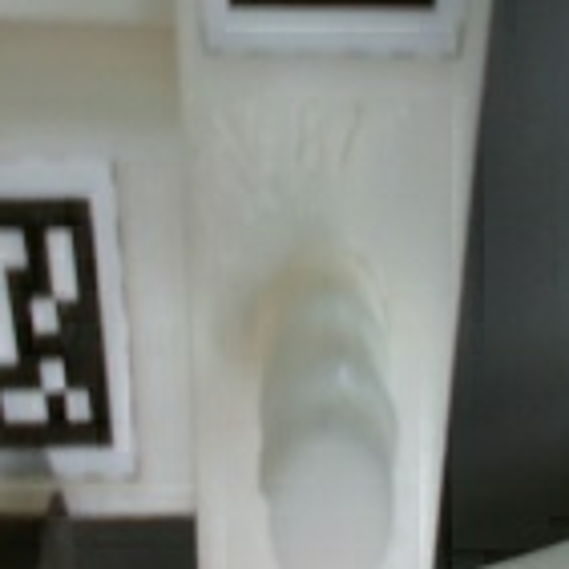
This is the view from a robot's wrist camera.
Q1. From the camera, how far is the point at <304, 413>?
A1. ~6.3cm

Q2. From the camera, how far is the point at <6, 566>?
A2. ~7.4cm

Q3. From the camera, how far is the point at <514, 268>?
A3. ~19.4cm

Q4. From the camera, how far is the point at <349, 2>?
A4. ~6.2cm

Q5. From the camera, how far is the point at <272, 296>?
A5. ~7.2cm

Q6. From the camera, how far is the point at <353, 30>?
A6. ~6.3cm

